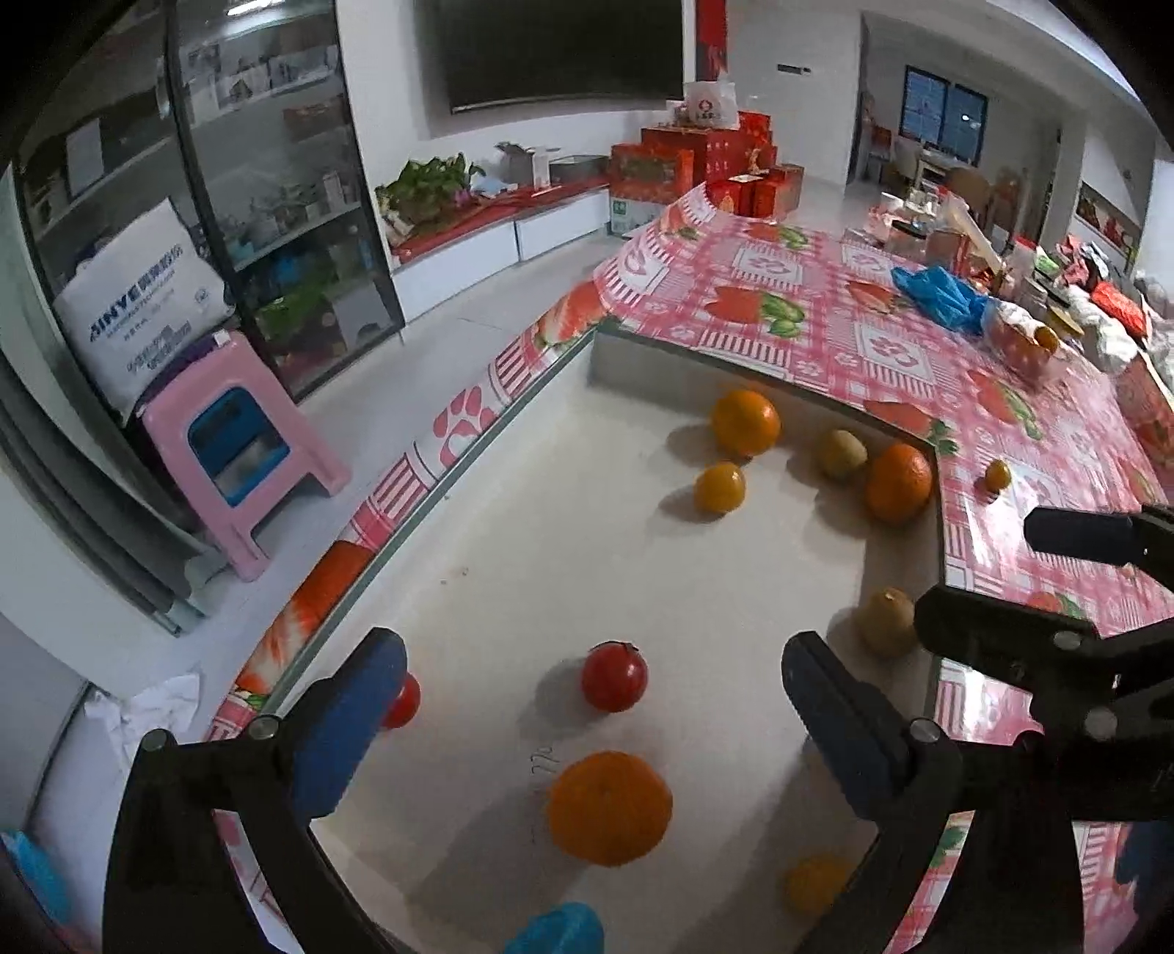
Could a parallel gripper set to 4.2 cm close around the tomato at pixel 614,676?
yep
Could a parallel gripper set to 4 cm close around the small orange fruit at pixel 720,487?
yep
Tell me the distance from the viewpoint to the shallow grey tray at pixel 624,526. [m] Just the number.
0.207
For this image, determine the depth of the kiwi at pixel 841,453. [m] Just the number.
0.208
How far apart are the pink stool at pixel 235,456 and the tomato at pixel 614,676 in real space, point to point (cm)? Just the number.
130.2
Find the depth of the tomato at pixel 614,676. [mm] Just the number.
141
